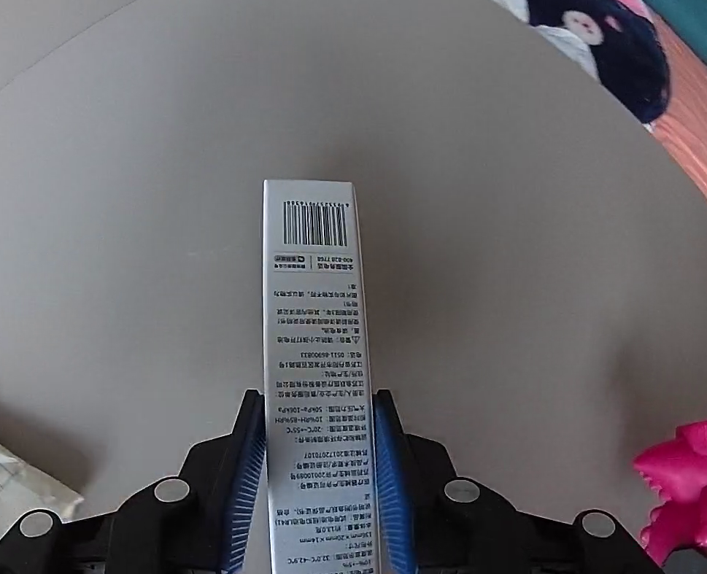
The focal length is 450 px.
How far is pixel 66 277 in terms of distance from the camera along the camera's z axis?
0.474 feet

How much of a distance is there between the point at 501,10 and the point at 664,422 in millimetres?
298

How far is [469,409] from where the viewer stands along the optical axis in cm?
16.8

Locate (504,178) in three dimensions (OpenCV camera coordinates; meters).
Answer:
(0.076, -0.055, 0.214)

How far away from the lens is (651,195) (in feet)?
0.830

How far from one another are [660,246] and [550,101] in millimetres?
115

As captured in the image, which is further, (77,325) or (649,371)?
(649,371)

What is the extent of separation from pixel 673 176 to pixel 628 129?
52 millimetres

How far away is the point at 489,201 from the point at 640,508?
175 millimetres

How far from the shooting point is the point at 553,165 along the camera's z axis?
229 mm

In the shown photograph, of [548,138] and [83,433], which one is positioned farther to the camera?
[548,138]

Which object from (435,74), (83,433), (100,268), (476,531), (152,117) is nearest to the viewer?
(476,531)

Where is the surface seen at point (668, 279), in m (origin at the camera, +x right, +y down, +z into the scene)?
(0.197, -0.007, 0.230)

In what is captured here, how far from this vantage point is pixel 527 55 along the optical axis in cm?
26.5

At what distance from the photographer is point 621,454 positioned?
0.595 ft

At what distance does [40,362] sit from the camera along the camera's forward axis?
0.132 m

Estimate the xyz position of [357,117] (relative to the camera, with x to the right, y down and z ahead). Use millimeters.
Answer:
(3, -80, 203)

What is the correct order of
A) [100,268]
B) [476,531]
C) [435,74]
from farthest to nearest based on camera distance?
[435,74] > [100,268] > [476,531]

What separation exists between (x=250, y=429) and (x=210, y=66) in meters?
0.176

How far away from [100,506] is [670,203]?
0.365 meters

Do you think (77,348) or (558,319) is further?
(558,319)

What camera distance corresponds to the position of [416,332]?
173mm

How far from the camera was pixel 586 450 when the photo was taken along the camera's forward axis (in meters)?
0.177
